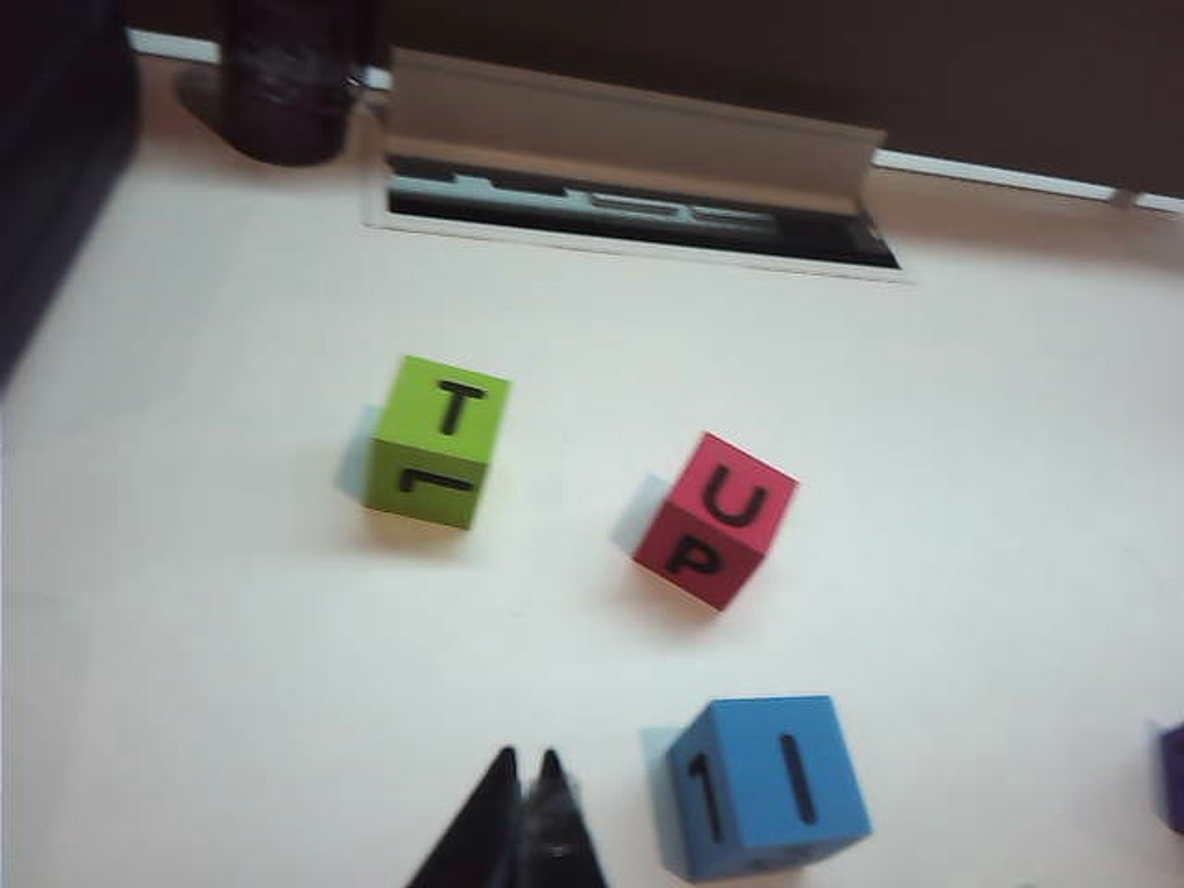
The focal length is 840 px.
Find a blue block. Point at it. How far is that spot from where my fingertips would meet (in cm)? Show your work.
Where the fingertips would meet: at (525, 782), depth ≈ 9.5 cm
Blue block: at (763, 787), depth ≈ 29.2 cm
Forward = object depth - fingertip depth = 29.2 - 9.5 = 19.7 cm
Right of the fingertips ≈ 6.3 cm
Down from the fingertips ≈ 8.0 cm
Total distance = √(forward² + right² + down²) = √(19.7² + 6.3² + 8.0²) = 22.2 cm
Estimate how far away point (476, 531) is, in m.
0.39
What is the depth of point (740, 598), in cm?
40.2
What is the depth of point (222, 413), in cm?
39.0
